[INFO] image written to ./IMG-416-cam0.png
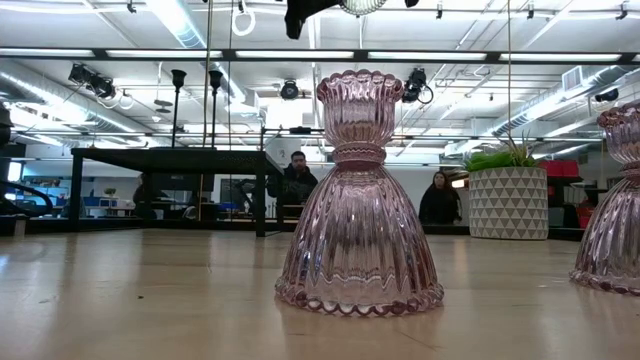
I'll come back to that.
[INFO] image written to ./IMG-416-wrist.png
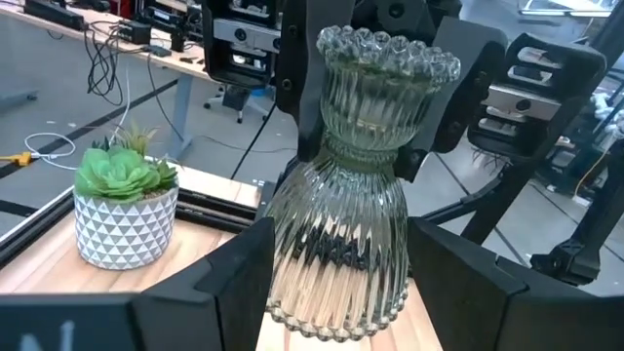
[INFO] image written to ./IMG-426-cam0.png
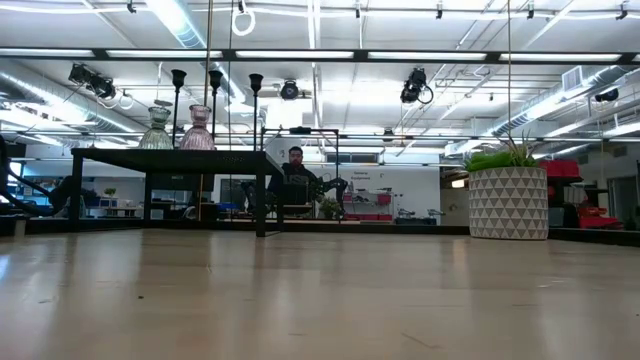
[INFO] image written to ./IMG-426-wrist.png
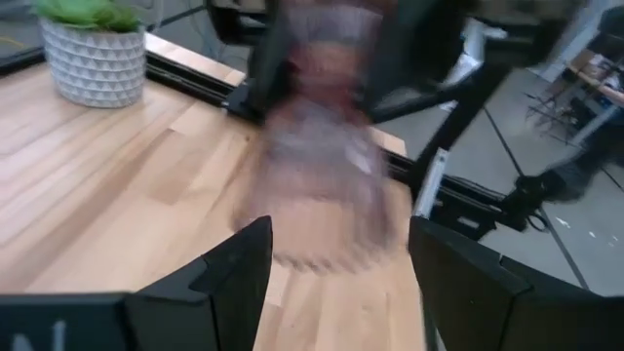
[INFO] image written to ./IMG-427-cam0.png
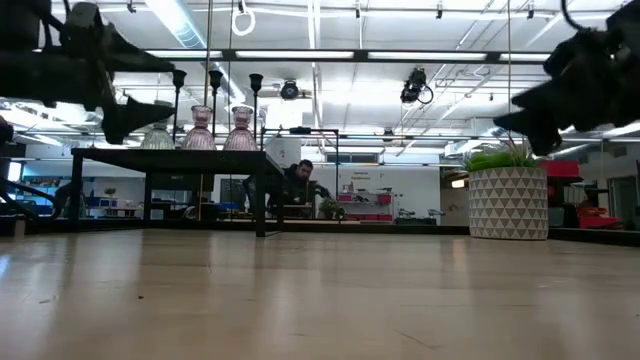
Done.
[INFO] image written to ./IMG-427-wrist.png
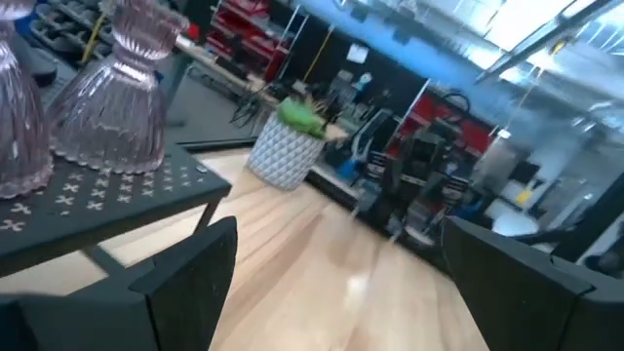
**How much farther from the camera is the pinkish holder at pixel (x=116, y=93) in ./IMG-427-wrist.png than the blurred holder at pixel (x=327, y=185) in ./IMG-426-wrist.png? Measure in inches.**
2.1

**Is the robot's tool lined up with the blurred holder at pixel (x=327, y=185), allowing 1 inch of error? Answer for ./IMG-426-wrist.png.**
Yep.

